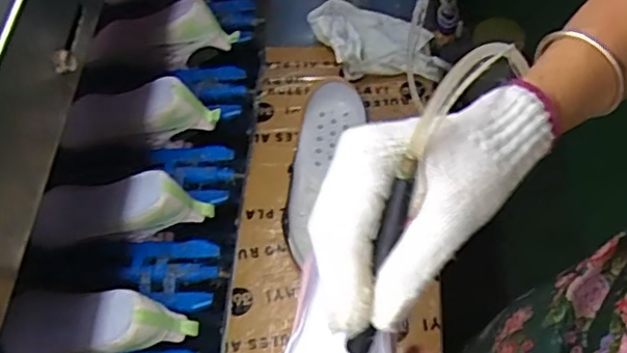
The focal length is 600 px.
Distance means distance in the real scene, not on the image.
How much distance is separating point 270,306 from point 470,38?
1.511 ft

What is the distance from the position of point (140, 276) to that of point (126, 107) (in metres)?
0.220

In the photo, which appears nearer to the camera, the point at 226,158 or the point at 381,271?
the point at 381,271

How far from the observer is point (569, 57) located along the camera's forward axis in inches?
13.26

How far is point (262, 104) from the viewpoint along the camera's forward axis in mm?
801

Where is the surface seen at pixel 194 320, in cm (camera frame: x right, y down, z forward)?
(-13.7, 16.6, 68.8)

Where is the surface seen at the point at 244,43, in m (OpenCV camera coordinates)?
(-0.100, -0.193, 0.895)

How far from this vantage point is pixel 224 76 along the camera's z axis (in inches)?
34.81

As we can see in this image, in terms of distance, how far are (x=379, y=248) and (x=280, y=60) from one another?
564 mm

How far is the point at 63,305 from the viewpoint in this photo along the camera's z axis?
2.166ft

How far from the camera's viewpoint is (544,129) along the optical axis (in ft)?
1.026

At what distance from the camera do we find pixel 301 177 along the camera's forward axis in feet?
2.332

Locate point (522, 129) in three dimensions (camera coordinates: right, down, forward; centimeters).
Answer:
(10.8, -2.4, 30.9)

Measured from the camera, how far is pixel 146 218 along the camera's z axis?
2.351ft

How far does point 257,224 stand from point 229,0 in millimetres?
401

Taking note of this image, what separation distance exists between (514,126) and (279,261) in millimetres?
428

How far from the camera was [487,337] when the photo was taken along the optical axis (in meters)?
0.628

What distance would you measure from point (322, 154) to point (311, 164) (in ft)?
0.067

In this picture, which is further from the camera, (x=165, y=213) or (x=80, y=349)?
(x=165, y=213)

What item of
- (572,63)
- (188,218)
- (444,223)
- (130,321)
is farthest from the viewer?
(188,218)

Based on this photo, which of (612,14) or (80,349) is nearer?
(612,14)

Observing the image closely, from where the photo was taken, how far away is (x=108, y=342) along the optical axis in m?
0.619

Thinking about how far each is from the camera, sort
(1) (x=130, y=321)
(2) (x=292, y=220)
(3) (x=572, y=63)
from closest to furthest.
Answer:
(3) (x=572, y=63)
(1) (x=130, y=321)
(2) (x=292, y=220)
